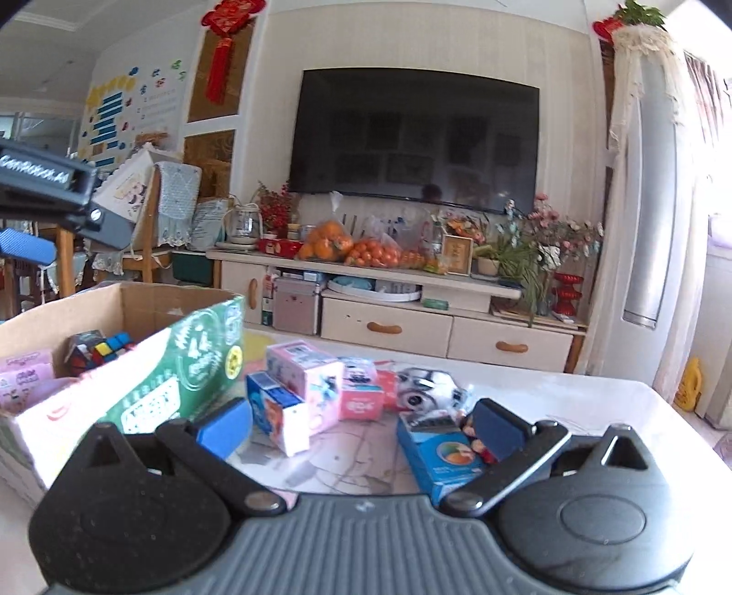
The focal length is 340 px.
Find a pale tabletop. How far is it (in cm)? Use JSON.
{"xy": [572, 398], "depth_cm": 37.0}
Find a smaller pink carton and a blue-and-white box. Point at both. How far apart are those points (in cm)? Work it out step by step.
Smaller pink carton: at (362, 394), depth: about 30.3 cm
Blue-and-white box: at (277, 414), depth: about 24.4 cm
Difference across the image: about 6.3 cm
Depth difference = 30.3 - 24.4 = 5.9 cm
Total distance = sqrt(difference across the image^2 + depth difference^2) = sqrt(6.3^2 + 5.9^2) = 8.6 cm
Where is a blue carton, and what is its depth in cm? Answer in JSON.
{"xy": [439, 451], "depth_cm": 24.0}
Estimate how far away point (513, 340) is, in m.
1.224
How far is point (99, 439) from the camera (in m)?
0.066
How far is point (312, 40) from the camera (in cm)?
129.3
